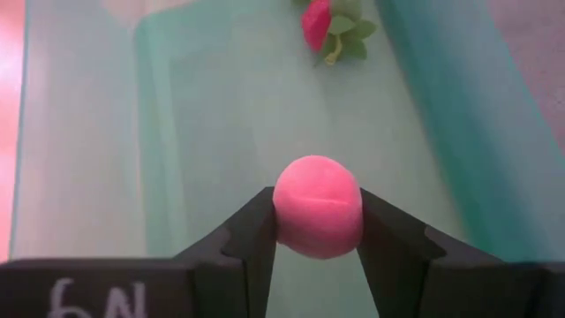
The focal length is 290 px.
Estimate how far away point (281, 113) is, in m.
0.172
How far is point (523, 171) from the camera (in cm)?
10.8
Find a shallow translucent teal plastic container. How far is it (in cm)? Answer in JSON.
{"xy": [179, 100], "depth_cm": 18.5}
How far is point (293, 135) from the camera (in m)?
0.167
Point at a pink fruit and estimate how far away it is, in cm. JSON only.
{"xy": [316, 17], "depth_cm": 16.0}
